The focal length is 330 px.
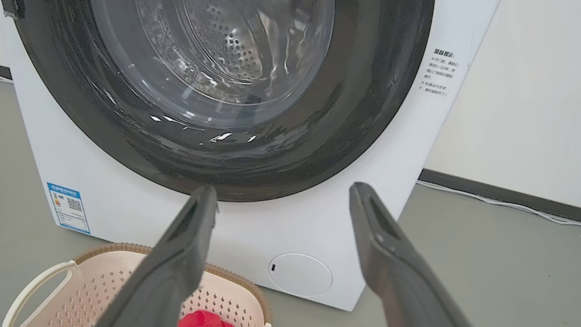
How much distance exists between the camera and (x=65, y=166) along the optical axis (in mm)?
560

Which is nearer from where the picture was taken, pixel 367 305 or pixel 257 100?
pixel 257 100

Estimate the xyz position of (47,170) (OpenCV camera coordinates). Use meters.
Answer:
(-0.439, 0.013, 0.572)

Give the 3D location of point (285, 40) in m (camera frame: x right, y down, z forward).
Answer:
(-0.007, -0.163, 0.434)

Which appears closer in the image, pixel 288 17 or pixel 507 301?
pixel 288 17

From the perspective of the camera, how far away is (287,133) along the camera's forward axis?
0.45m

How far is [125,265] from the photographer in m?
0.48

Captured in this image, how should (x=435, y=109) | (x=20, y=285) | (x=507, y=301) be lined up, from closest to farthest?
(x=435, y=109)
(x=20, y=285)
(x=507, y=301)

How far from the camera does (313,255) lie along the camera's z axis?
58.3 cm

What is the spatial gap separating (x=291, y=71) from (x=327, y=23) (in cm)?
7.8

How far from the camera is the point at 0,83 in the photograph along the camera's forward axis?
4.006ft

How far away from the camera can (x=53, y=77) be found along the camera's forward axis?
451 mm

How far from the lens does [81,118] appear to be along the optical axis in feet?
1.55

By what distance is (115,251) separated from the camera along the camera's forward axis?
0.48m

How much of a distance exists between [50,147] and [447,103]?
0.62 meters

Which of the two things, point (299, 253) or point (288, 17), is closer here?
point (288, 17)

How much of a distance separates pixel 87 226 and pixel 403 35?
0.64 meters

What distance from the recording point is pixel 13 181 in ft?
2.60

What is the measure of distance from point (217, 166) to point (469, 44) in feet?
1.15

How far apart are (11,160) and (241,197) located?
782 mm

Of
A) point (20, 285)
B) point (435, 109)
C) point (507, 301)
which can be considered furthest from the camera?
point (507, 301)

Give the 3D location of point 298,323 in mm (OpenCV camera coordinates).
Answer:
(15, 299, 617)

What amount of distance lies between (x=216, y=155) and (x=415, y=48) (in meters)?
0.29
